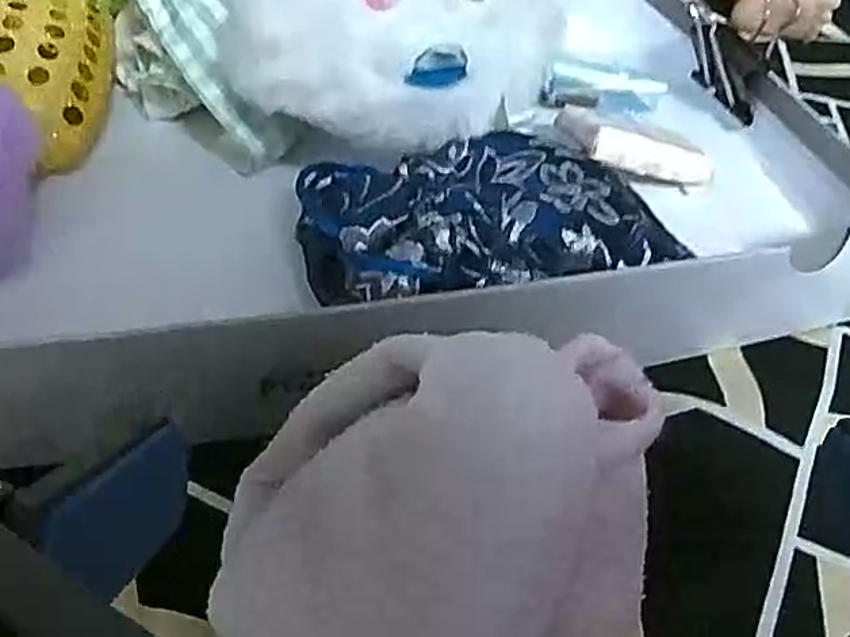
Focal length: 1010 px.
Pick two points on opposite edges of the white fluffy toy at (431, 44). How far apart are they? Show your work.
True size: about 8.4 cm
Opposite edges: (221, 46), (559, 43)
Size in pixels = sqrt((559 - 221)^2 + (46 - 43)^2) = 338 px
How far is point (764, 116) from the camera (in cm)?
30.7
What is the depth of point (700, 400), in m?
0.225
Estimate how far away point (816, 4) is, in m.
0.408
